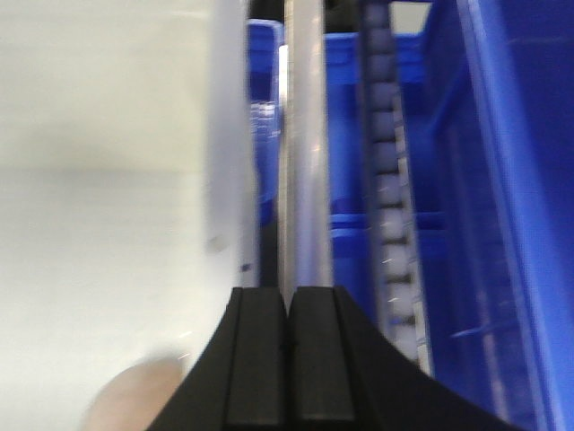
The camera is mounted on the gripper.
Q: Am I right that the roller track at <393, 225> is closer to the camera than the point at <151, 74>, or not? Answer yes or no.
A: no
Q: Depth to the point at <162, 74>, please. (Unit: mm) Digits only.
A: 290
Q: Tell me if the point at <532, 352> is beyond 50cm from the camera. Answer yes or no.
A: no
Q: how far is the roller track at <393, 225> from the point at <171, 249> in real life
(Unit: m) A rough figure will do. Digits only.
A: 0.20
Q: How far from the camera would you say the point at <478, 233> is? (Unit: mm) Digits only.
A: 323
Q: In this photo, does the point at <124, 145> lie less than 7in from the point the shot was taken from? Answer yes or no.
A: no
